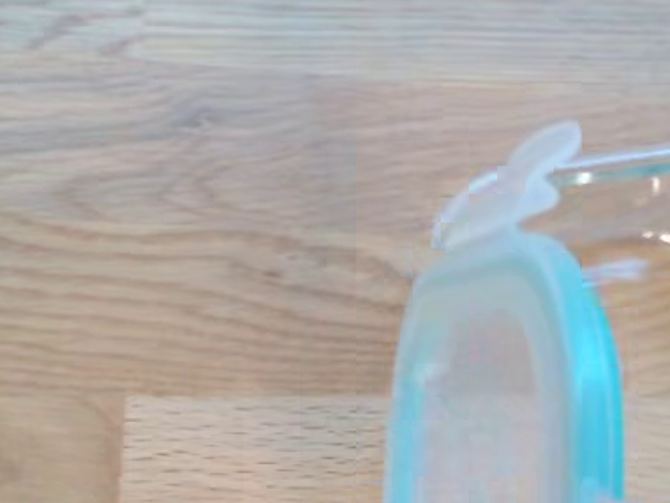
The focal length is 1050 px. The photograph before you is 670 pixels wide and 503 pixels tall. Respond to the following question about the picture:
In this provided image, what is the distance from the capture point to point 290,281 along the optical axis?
32.1 cm

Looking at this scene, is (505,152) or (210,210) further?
(505,152)

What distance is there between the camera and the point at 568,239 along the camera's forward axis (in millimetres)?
347

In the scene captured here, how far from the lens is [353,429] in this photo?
1.042 ft

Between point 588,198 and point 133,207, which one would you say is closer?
point 133,207

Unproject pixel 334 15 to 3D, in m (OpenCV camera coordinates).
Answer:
(0.000, -0.077, 0.341)

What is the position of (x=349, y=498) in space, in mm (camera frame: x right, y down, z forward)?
(4, 73, 314)

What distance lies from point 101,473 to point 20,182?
8.6cm

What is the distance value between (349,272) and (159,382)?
6.6cm

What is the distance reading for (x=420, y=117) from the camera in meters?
0.342

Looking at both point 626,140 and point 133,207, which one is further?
point 626,140

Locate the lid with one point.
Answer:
(498, 454)

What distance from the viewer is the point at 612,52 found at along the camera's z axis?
36.4cm

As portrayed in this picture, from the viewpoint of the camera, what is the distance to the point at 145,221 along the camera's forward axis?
0.313m

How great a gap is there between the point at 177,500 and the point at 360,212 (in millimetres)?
101

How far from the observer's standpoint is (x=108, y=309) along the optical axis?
30.6cm

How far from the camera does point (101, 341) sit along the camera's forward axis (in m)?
0.304

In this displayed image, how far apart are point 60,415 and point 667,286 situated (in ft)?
0.650
